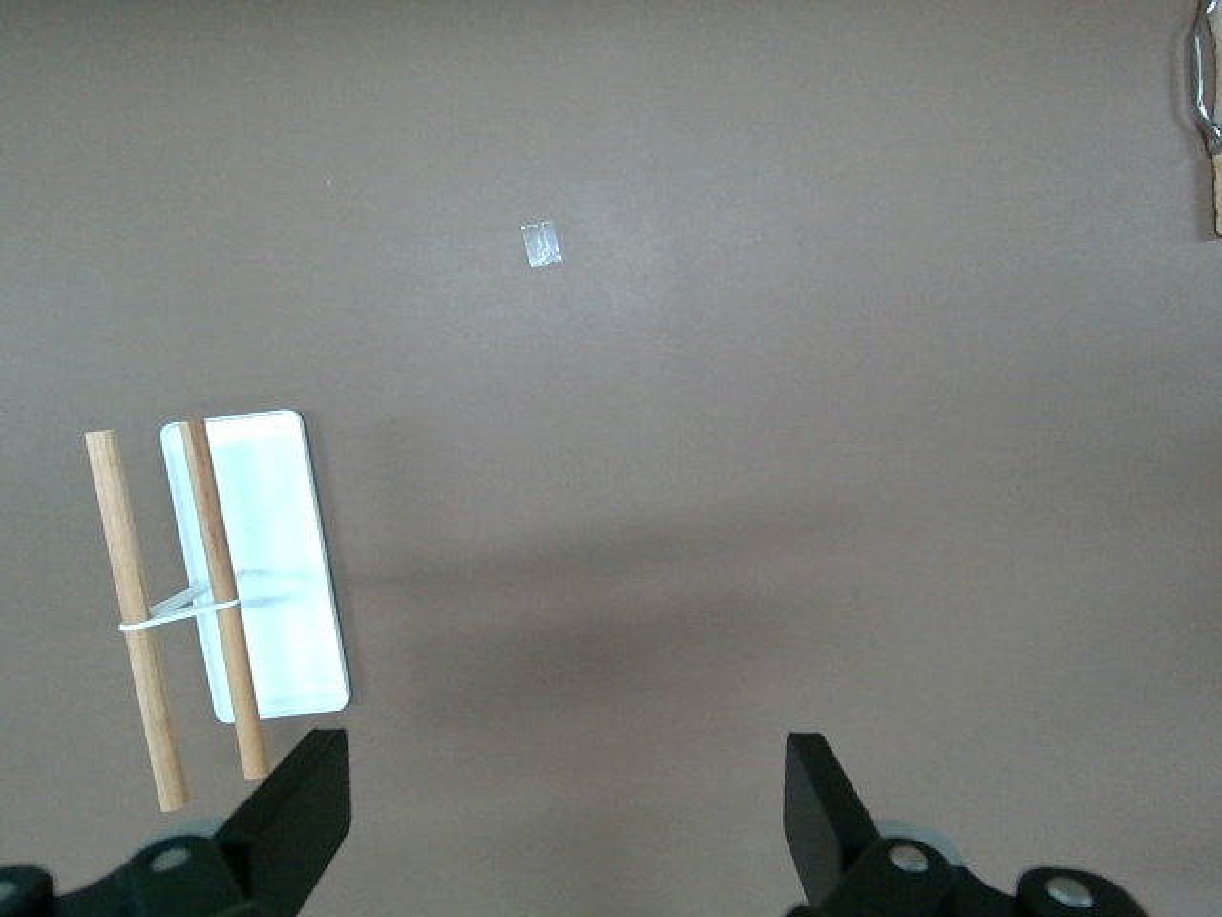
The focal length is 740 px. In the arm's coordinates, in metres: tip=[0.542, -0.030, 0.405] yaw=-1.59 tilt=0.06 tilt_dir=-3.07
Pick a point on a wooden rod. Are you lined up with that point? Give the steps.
Wooden rod: pixel (104, 447)
Where the gripper would land: (600, 467)
Offset right in the picture ≈ -0.290 m
Offset up in the picture ≈ 0.036 m
Picture right, in the arm's axes = (cos(yaw), sin(yaw)) = (cos(-1.59), sin(-1.59)) = (-0.019, -1.000)
Picture up, in the arm's axes = (-sin(yaw), cos(yaw)) = (1.000, -0.019)
Move = offset right × picture right + offset up × picture up = -0.290 × (-0.019, -1.000) + 0.036 × (1.000, -0.019) = (0.042, 0.289) m
New position = tip + move = (0.542, -0.030) + (0.042, 0.289) = (0.584, 0.259) m
Length of the move = √(0.042² + 0.289²) = 0.292 m
Lined up (within 0.02 m)? 0.292 ≥ 0.02, so no
